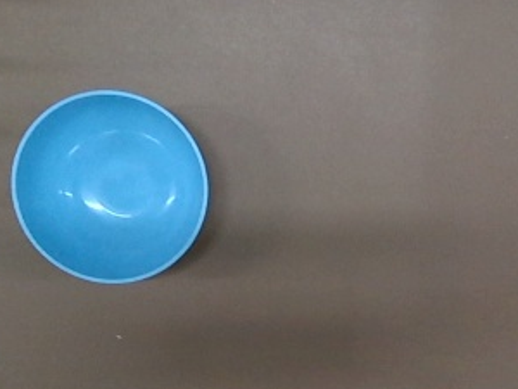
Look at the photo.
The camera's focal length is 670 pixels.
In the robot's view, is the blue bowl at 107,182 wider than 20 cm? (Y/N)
N
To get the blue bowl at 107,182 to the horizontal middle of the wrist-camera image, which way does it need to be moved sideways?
right
